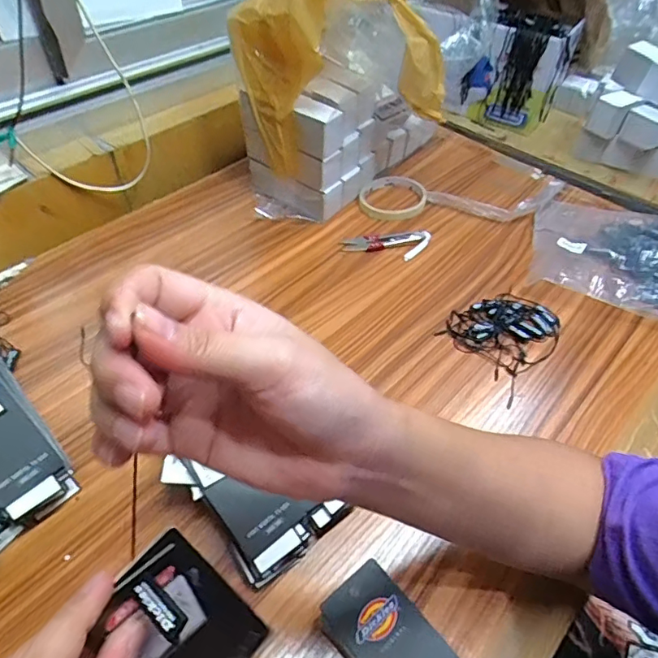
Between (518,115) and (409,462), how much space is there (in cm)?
70.9

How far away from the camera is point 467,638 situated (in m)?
0.34

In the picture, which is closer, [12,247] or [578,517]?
[578,517]

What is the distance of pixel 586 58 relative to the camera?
779 millimetres

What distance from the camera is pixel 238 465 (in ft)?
0.67

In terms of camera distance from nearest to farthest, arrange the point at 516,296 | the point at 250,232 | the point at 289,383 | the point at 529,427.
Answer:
the point at 289,383
the point at 529,427
the point at 516,296
the point at 250,232

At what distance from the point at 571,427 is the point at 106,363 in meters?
0.42

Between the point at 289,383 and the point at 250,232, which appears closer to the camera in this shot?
the point at 289,383

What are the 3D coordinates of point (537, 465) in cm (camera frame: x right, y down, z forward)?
(12.0, 7.8, 28.7)

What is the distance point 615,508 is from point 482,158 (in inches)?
22.87

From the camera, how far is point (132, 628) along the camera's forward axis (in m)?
0.19

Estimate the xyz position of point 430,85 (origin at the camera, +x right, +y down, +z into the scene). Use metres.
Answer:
(0.111, -0.267, 0.549)

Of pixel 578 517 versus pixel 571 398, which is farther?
pixel 571 398

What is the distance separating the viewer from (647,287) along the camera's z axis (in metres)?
0.53

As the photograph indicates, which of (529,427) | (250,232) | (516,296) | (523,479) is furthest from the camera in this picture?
(250,232)

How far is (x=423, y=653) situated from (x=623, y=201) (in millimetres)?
620

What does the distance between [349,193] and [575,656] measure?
0.52 metres

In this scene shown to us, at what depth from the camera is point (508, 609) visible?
349 millimetres

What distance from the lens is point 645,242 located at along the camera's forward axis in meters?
0.58

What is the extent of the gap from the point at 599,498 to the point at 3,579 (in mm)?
399

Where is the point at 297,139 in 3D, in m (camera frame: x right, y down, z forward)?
(-0.035, -0.214, 0.564)

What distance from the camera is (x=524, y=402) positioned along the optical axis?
1.525ft

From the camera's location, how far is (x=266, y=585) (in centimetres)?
35.0
